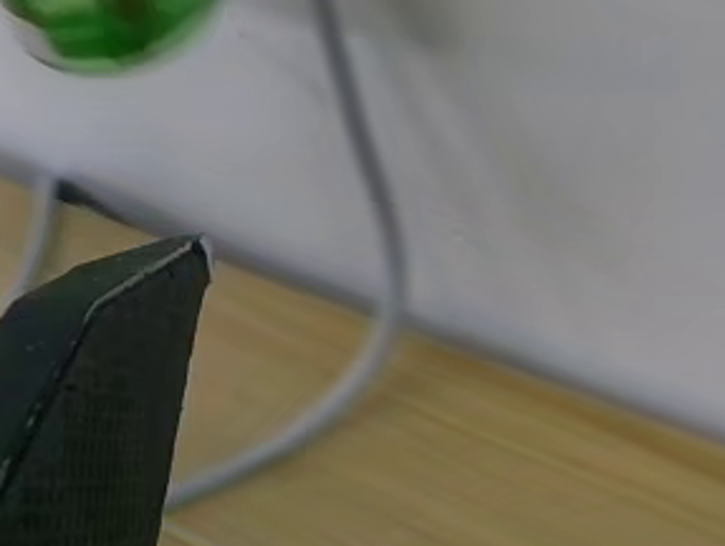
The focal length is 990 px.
What is the direct line distance between the spot at pixel (607, 77) and the spot at pixel (413, 46)?
A) 0.031 metres
B) 0.060 metres
B
Please verify whether the lens is less than 0.5 metres from the spot at pixel (572, 537).
A) Yes
B) No
A
What's the depth of the spot at pixel (150, 226) in this frame?
A) 0.456 metres
B) 0.216 metres
A
how far between the spot at pixel (572, 537) and the spot at pixel (625, 294)
A) 0.025 metres
B) 0.043 metres
C) 0.015 metres
D) 0.073 metres
D
Which is nearer in depth, the spot at pixel (625, 294) or the spot at pixel (607, 77)?
A) the spot at pixel (607, 77)
B) the spot at pixel (625, 294)
A
Is the spot at pixel (102, 211) or is the spot at pixel (435, 433) the farther one from the camera?
A) the spot at pixel (435, 433)
B) the spot at pixel (102, 211)
B
Using depth, how far is the spot at pixel (102, 211) from the spot at pixel (435, 433)?
A) 0.123 metres
B) 0.218 metres
B
Estimate depth: the spot at pixel (413, 46).
A) 0.279 metres
B) 0.141 metres
C) 0.552 metres
A
